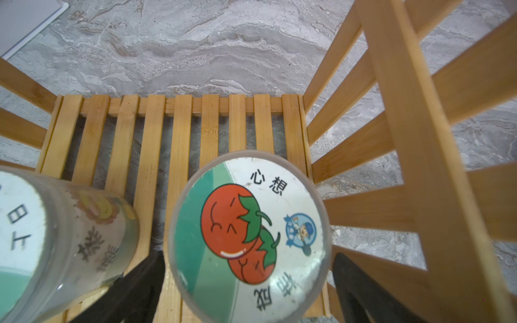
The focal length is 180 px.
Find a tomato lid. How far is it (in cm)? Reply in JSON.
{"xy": [250, 237], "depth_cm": 9.3}
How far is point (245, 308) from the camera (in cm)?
8.4
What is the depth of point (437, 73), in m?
0.076
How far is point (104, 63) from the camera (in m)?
0.248
